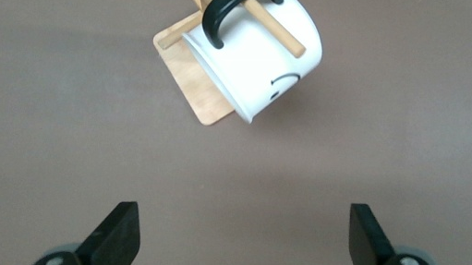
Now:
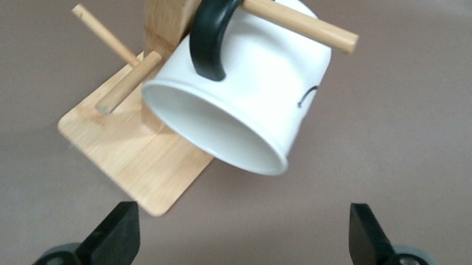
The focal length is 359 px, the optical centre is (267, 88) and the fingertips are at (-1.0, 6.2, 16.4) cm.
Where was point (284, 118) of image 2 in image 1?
[258, 89]
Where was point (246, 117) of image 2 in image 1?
[227, 82]
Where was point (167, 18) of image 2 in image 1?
out of view
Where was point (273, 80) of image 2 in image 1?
[260, 59]
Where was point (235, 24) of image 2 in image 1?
[244, 13]
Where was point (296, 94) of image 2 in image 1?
[273, 74]
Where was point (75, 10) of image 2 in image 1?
out of view
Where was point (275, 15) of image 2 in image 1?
[260, 18]
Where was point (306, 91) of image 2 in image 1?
[282, 75]
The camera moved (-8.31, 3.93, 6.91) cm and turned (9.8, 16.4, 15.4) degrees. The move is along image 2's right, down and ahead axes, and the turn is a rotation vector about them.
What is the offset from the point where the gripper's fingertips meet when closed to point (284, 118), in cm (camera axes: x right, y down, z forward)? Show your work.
In image 1: (258, 89)
Lens distortion: small
Without the rotation = (258, 89) rotated by (-9.8, -16.4, -15.4) degrees = (161, 169)
Disparity in x = 161 - 284 = -123 px
Pixels from centre = 161 - 267 = -106 px
Depth = (focal length · move right - pixels from centre · move ahead) / disparity = (359 · (-8.31) - (-106) · 6.91) / (-123) = (-2983.29 - (-732.46)) / (-123) = -2250.83 / (-123) = 18.3 cm
Right of the camera = (x - centre x) · depth / focal length = (284 - 267) · 18.3 / 359 = 0.9 cm
Down from the camera = (y - centre y) · depth / focal length = (118 - 88) · 18.3 / 359 = 1.5 cm
From the fingertips = (right, down, depth) - fingertips = (0.9, 1.5, 18.3) - (-1.0, 6.2, 16.4) = (1.9, -4.7, 1.9) cm
Is that point where the fingertips would close? no
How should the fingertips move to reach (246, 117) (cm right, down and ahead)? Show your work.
In image 1: (227, 82)
Lens distortion: small
Without the rotation = (227, 82) rotated by (-9.8, -16.4, -15.4) degrees = (125, 172)
Disparity in x = 125 - 246 = -121 px
Pixels from centre = 125 - 267 = -142 px
Depth = (focal length · move right - pixels from centre · move ahead) / disparity = (359 · (-8.31) - (-142) · 6.91) / (-121) = (-2983.29 - (-981.22)) / (-121) = -2002.07 / (-121) = 16.5 cm
Right of the camera = (x - centre x) · depth / focal length = (246 - 267) · 16.5 / 359 = -1.0 cm
Down from the camera = (y - centre y) · depth / focal length = (117 - 88) · 16.5 / 359 = 1.3 cm
From the fingertips = (right, down, depth) - fingertips = (-1.0, 1.3, 16.5) - (-1.0, 6.2, 16.4) = (0.0, -4.9, 0.1) cm
Is that point where the fingertips would close? no
